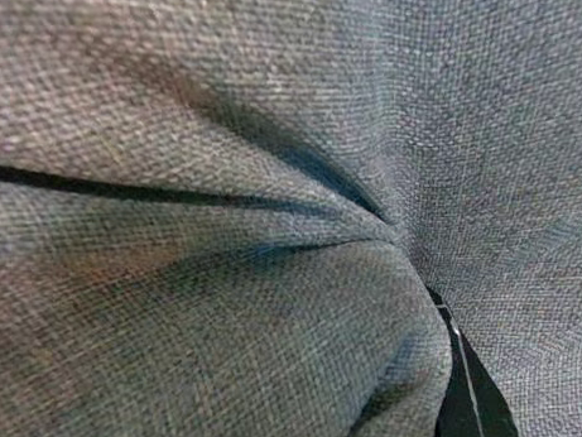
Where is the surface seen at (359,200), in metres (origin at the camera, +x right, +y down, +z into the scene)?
(0.010, -0.003, 0.078)

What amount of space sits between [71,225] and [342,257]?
0.114 ft

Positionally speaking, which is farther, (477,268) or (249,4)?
(477,268)

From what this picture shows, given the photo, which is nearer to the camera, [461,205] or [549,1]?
[549,1]

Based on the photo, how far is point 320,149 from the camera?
6.9 cm

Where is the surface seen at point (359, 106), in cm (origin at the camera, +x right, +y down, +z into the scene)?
(0.9, -1.5, 6.8)

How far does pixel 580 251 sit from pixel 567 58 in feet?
0.113

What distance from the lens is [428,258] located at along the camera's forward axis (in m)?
0.093

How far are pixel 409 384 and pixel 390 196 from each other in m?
0.030

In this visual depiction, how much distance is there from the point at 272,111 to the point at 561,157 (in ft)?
0.146

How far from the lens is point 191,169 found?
0.207 ft

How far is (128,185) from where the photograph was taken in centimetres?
6.3

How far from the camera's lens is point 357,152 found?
7.2 cm

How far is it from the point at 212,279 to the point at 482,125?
0.148 feet

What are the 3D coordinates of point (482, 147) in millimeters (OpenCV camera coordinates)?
(29, -11, 77)

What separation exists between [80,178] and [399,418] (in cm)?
4.9

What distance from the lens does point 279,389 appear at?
0.193 ft

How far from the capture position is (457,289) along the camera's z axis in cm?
9.7

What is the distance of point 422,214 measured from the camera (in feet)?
0.284

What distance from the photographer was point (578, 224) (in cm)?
8.1

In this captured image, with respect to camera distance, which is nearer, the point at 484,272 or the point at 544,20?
the point at 544,20
